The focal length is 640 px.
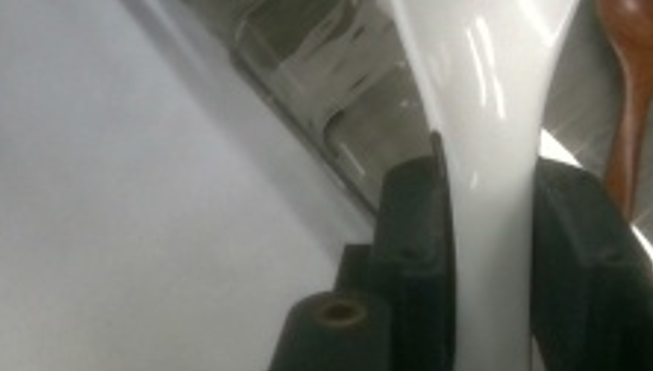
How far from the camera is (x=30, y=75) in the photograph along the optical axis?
28.1 cm

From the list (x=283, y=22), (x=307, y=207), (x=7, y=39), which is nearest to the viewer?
(x=283, y=22)

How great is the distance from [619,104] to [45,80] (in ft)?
0.738

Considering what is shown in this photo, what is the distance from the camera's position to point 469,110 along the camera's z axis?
0.262 feet

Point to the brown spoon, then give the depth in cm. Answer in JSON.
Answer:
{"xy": [651, 1], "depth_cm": 19.9}

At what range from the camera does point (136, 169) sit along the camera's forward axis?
10.13 inches

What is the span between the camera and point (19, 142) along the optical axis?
0.274 m

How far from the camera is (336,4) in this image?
0.199 metres

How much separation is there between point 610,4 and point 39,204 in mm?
224

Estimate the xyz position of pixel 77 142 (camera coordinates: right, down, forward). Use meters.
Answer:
(-0.095, -0.017, 0.267)

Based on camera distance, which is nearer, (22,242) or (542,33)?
(542,33)

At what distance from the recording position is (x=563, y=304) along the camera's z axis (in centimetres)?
7.3

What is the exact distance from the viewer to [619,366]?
68 mm

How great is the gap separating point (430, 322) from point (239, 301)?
16.9 cm

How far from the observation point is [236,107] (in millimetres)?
252

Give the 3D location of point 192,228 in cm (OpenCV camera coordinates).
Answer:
(-4.7, 1.5, 24.5)

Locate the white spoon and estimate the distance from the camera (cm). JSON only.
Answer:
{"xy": [489, 33], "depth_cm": 7.9}

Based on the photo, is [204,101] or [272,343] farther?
[204,101]
